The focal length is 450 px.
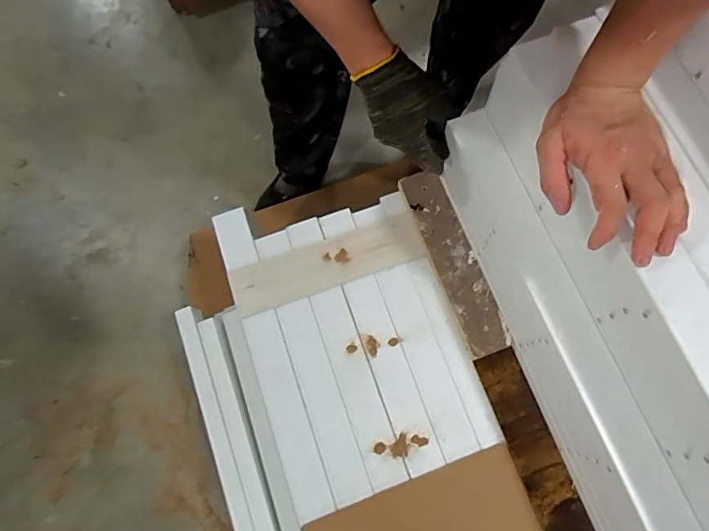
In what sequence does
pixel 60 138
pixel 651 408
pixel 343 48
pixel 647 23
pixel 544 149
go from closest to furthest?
pixel 647 23 → pixel 544 149 → pixel 651 408 → pixel 343 48 → pixel 60 138

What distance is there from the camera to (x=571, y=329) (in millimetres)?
420

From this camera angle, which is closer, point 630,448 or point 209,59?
point 630,448

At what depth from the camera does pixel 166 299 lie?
98.3 cm

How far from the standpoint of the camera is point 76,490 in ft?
3.002

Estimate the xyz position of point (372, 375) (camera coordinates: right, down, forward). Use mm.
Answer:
(24, 141, 579)

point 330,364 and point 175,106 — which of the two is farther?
point 175,106

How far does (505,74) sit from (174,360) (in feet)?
2.735

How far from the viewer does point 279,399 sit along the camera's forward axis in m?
0.576

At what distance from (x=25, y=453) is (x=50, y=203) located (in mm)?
546

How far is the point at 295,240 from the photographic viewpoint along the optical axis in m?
0.638

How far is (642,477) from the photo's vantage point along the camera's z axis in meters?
0.378

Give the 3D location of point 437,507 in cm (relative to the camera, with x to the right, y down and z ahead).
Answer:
(9.9, 28.5, 52.7)

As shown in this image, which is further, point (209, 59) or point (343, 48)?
point (209, 59)

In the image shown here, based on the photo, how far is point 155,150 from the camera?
1.160m

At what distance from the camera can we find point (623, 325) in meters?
0.387

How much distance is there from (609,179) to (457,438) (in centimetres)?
36.2

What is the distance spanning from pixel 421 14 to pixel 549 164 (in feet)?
3.751

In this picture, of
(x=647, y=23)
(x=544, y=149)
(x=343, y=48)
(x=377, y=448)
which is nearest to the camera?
(x=647, y=23)

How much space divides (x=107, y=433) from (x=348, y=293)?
0.665 m

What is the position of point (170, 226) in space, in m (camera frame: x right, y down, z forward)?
(-0.420, -0.090, 1.071)

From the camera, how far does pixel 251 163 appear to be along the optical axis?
1.081 meters

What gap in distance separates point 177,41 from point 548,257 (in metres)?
1.205
